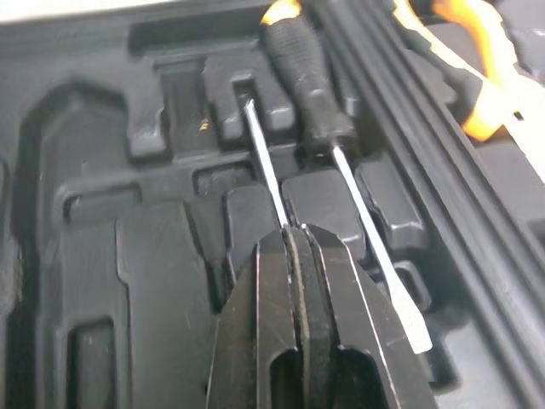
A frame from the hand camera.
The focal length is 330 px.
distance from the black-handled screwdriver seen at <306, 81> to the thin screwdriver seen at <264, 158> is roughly 39mm
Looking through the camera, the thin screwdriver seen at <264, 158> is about 124mm away.
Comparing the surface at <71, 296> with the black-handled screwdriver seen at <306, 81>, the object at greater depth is the black-handled screwdriver seen at <306, 81>.
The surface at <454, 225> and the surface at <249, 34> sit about 129mm from each other.
